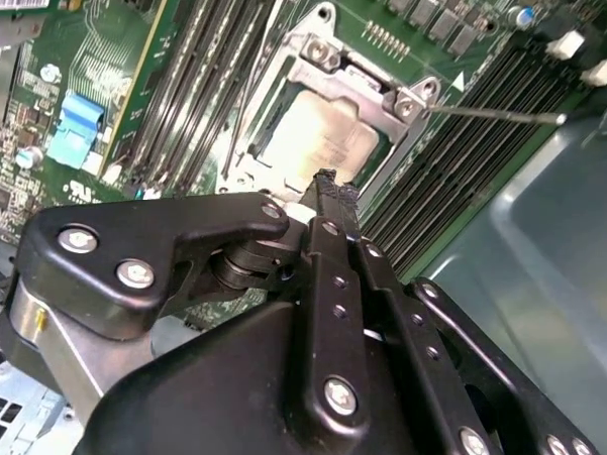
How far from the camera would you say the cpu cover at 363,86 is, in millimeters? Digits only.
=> 173
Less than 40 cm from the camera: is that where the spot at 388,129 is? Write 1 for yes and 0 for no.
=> 1
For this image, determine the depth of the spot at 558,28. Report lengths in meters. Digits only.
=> 0.151
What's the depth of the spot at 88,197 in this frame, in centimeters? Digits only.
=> 20.8
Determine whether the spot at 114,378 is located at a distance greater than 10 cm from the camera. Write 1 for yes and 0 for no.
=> 0
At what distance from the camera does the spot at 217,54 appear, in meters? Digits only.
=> 0.170
